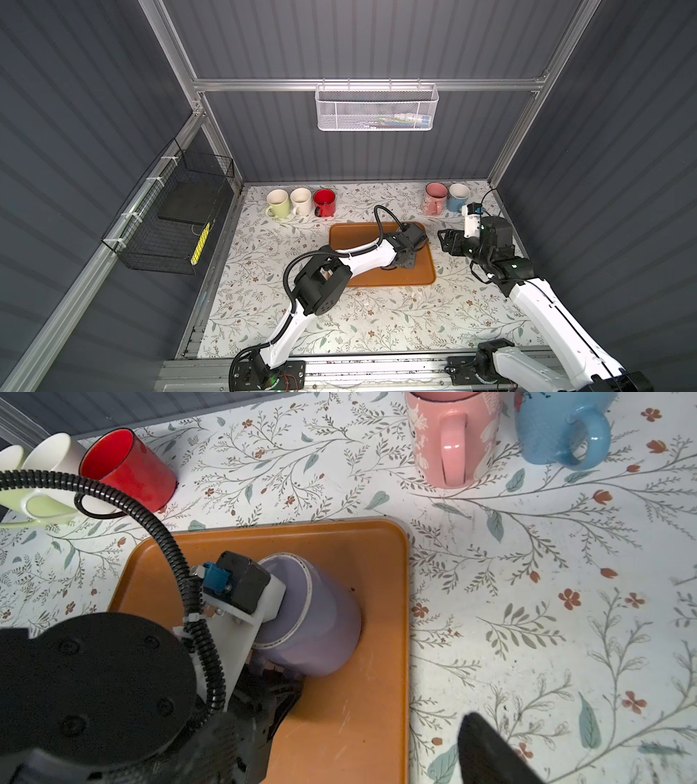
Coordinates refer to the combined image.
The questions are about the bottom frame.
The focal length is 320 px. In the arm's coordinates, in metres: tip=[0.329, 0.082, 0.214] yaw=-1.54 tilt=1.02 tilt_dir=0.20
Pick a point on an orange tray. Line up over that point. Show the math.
Orange tray: at (352, 738)
Spot straight below the gripper: (410, 739)
Gap right in the image ≈ -0.049 m
Gap up in the image ≈ 0.002 m
Image right, in the arm's axes = (cos(yaw), sin(yaw)) = (cos(-1.54), sin(-1.54)) = (0.031, -1.000)
Image up, in the arm's axes = (-sin(yaw), cos(yaw)) = (1.000, 0.031)
Move = gap right × image right + gap up × image up = -0.049 × (0.031, -1.000) + 0.002 × (1.000, 0.031) = (0.000, 0.049) m
New position = tip + move = (0.329, 0.082) + (0.000, 0.049) = (0.329, 0.131) m
Length of the move = √(0.000² + 0.049²) = 0.049 m
Lined up before moving (within 0.02 m)? 0.049 ≥ 0.02, so no
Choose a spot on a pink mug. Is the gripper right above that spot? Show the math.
Pink mug: at (450, 413)
Spot straight below the gripper: (410, 739)
Gap right in the image ≈ 0.067 m
Gap up in the image ≈ 0.213 m
Image right, in the arm's axes = (cos(yaw), sin(yaw)) = (cos(-1.54), sin(-1.54)) = (0.031, -1.000)
Image up, in the arm's axes = (-sin(yaw), cos(yaw)) = (1.000, 0.031)
Move = gap right × image right + gap up × image up = 0.067 × (0.031, -1.000) + 0.213 × (1.000, 0.031) = (0.215, -0.060) m
New position = tip + move = (0.329, 0.082) + (0.215, -0.060) = (0.544, 0.022) m
Length of the move = √(0.215² + (-0.060)²) = 0.223 m
Lined up (within 0.02 m)? 0.223 ≥ 0.02, so no
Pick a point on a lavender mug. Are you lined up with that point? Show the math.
Lavender mug: at (322, 615)
Spot straight below the gripper: (410, 739)
Gap right in the image ≈ -0.053 m
Gap up in the image ≈ 0.080 m
Image right, in the arm's axes = (cos(yaw), sin(yaw)) = (cos(-1.54), sin(-1.54)) = (0.031, -1.000)
Image up, in the arm's axes = (-sin(yaw), cos(yaw)) = (1.000, 0.031)
Move = gap right × image right + gap up × image up = -0.053 × (0.031, -1.000) + 0.080 × (1.000, 0.031) = (0.078, 0.055) m
New position = tip + move = (0.329, 0.082) + (0.078, 0.055) = (0.407, 0.137) m
Length of the move = √(0.078² + 0.055²) = 0.095 m
Lined up (within 0.02 m)? 0.095 ≥ 0.02, so no
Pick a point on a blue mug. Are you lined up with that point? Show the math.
Blue mug: at (569, 398)
Spot straight below the gripper: (410, 739)
Gap right in the image ≈ 0.157 m
Gap up in the image ≈ 0.214 m
Image right, in the arm's axes = (cos(yaw), sin(yaw)) = (cos(-1.54), sin(-1.54)) = (0.031, -1.000)
Image up, in the arm's axes = (-sin(yaw), cos(yaw)) = (1.000, 0.031)
Move = gap right × image right + gap up × image up = 0.157 × (0.031, -1.000) + 0.214 × (1.000, 0.031) = (0.219, -0.150) m
New position = tip + move = (0.329, 0.082) + (0.219, -0.150) = (0.548, -0.068) m
Length of the move = √(0.219² + (-0.150)²) = 0.265 m
Lined up (within 0.02 m)? 0.265 ≥ 0.02, so no
